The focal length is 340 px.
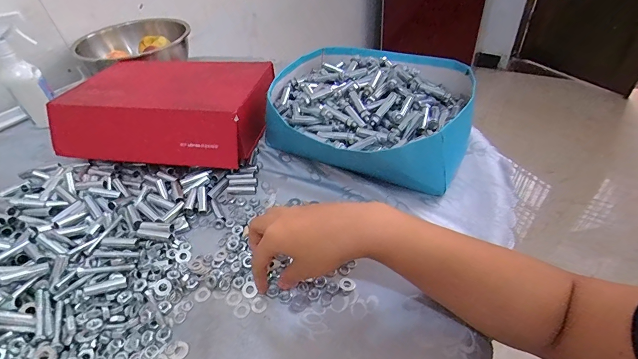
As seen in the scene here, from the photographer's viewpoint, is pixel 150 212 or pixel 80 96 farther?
pixel 80 96

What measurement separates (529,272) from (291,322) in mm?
218

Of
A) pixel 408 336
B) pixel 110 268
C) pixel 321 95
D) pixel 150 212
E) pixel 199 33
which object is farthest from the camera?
pixel 199 33

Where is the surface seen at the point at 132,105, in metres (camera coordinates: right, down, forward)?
(-0.262, -0.105, 0.473)

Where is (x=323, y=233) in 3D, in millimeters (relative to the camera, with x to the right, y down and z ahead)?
(4, 46, 282)

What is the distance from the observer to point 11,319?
0.305 metres

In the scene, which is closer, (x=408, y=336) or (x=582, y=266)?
(x=408, y=336)

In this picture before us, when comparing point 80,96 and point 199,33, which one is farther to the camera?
point 199,33

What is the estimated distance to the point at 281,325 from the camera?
12.72 inches

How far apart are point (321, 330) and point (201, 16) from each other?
3.341 feet

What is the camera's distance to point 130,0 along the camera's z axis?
32.67 inches

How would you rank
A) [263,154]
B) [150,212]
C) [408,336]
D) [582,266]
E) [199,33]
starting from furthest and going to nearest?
1. [582,266]
2. [199,33]
3. [263,154]
4. [150,212]
5. [408,336]

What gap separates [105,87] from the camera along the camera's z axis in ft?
1.748

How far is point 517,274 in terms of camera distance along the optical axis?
0.283m

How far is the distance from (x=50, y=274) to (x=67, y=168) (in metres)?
0.224

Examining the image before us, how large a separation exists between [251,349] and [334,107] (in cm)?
31.1

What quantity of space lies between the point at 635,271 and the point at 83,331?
1.737 metres

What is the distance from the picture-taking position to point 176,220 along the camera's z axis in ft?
1.383

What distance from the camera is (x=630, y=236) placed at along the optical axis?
53.25 inches

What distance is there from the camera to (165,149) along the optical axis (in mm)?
482

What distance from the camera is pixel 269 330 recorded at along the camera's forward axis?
0.320 m

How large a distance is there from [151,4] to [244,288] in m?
0.846

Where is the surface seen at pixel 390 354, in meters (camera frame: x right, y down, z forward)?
(0.064, 0.156, 0.298)
